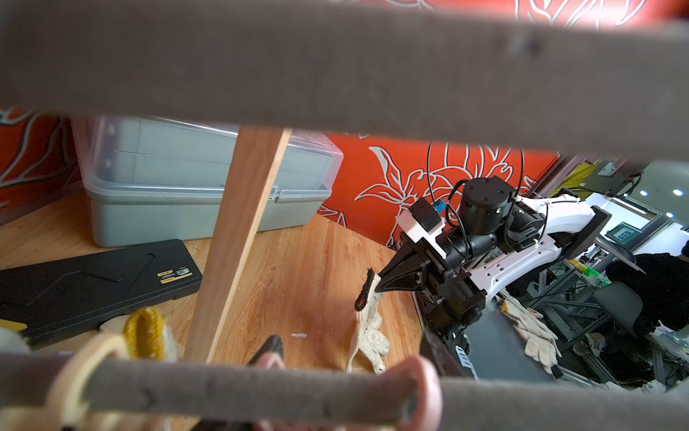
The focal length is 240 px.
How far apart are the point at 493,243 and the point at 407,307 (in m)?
0.286

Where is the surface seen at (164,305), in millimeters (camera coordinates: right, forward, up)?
(-249, 326, -123)

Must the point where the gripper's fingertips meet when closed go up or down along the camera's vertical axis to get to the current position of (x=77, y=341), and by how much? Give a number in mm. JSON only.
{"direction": "down", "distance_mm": 82}

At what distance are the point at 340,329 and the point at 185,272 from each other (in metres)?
0.275

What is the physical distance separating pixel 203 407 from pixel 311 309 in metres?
0.415

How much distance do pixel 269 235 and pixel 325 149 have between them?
0.220 metres

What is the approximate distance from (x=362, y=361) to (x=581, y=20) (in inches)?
34.45

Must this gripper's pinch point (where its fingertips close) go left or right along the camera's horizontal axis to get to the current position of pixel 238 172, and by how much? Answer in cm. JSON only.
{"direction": "left", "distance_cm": 7.4}

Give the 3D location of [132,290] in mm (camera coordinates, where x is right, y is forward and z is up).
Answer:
(-269, 299, -96)

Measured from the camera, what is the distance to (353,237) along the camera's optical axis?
73.0 cm

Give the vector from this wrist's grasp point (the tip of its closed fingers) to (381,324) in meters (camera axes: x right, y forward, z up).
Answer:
(0.065, 0.385, -0.165)

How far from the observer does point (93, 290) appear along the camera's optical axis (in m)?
0.279

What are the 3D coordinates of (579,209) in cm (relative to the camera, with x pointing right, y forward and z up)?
(46.5, 48.5, -0.3)

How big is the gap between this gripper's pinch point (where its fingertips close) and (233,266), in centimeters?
13.7

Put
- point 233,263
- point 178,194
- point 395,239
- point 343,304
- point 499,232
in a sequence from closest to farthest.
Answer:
point 233,263 → point 178,194 → point 499,232 → point 343,304 → point 395,239

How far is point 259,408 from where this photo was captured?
6.2 cm

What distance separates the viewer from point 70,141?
37.5cm

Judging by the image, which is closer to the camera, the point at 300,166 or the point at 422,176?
the point at 300,166

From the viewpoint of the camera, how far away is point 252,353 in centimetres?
34.2

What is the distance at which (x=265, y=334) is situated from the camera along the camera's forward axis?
37.2 cm

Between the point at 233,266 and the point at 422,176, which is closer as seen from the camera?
the point at 233,266

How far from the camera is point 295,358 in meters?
0.367

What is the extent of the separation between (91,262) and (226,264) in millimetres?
247

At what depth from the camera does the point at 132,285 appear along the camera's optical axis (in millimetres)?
304

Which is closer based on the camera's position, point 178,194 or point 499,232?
point 178,194

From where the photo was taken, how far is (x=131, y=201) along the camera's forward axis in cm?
30.6

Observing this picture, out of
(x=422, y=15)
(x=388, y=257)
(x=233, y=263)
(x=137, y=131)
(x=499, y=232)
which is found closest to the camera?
(x=422, y=15)
